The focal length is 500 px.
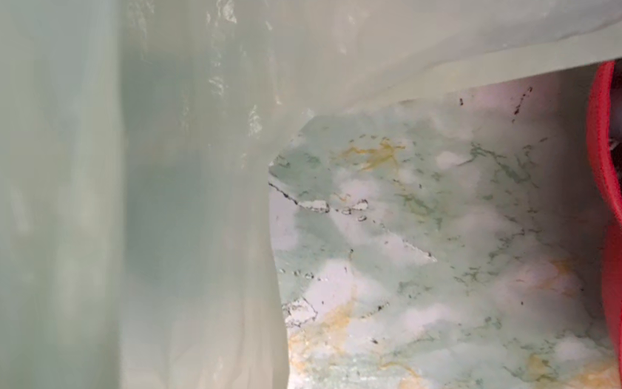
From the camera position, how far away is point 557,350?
218 millimetres

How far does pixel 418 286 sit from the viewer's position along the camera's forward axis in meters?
0.20

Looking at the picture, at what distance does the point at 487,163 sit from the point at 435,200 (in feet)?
0.08

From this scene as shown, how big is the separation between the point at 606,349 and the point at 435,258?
0.08 meters

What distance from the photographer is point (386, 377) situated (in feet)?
0.64

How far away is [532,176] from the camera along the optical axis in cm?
20.5

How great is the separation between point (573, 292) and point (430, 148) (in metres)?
0.08

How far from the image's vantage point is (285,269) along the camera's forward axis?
177 mm

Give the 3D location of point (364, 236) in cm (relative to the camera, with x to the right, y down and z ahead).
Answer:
(1.8, 1.3, 18.5)

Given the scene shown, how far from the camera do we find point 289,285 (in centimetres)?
17.8

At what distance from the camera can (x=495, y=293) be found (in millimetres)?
206

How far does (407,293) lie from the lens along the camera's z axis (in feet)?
0.64

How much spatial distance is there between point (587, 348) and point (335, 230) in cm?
11.5

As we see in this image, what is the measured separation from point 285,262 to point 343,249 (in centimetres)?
2.1

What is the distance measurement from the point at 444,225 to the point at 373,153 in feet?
0.12

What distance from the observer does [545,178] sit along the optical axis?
20.7 centimetres

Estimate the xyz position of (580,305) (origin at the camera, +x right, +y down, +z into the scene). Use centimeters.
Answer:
(10.2, 3.9, 21.9)

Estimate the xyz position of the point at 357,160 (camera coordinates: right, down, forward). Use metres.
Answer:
(0.015, -0.012, 0.181)
